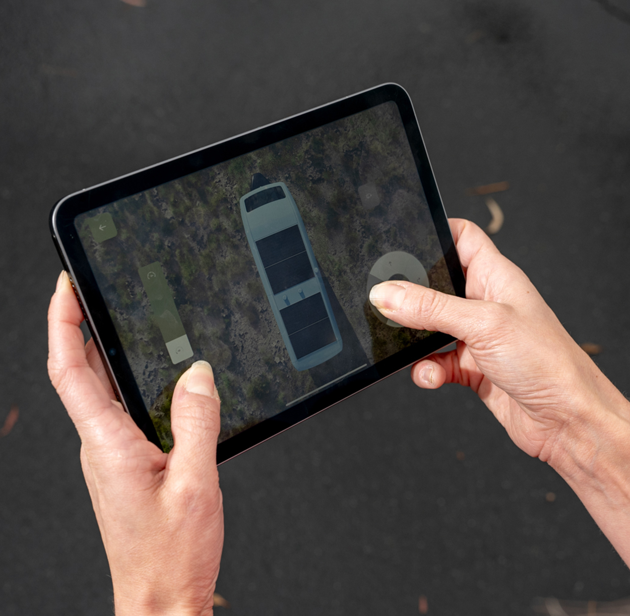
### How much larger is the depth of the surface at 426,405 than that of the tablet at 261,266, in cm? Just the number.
14.2

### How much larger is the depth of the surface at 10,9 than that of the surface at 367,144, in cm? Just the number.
12.2

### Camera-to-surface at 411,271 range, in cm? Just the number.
31.2

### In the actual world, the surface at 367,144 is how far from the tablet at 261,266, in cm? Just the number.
8.8

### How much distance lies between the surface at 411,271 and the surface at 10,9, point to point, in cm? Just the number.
37.0

